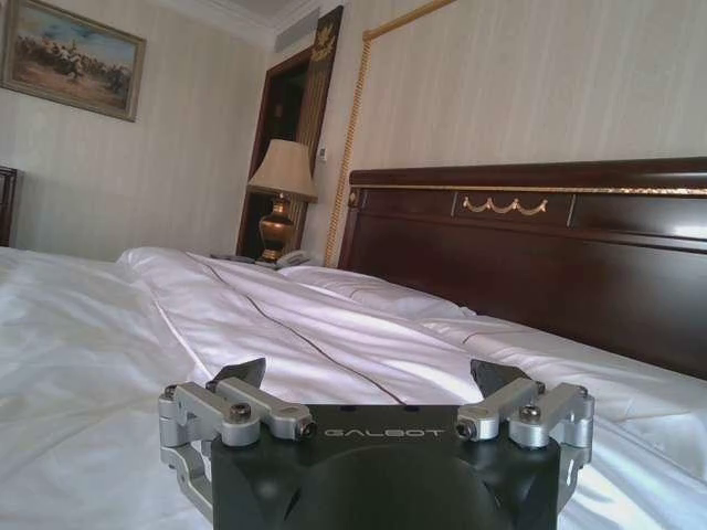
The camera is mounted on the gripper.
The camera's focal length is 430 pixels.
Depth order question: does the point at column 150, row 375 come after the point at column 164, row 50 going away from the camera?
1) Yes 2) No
2)
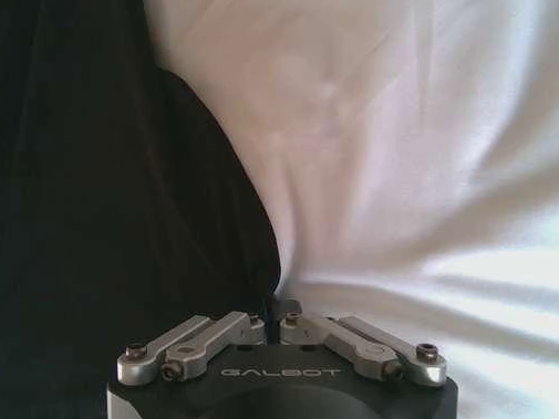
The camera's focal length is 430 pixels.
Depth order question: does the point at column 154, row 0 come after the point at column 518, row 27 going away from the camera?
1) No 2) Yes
2)
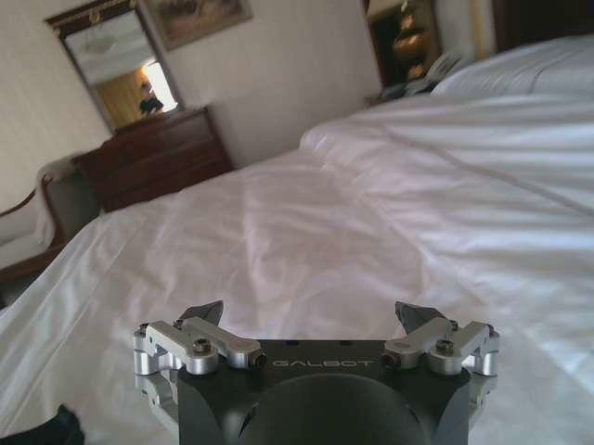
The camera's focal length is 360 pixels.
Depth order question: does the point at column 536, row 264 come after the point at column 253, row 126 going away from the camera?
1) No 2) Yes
1)
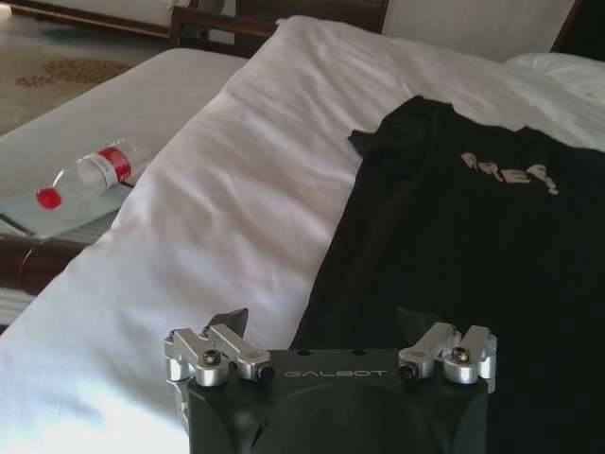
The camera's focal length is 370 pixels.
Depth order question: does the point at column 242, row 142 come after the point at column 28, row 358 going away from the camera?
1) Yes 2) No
1)
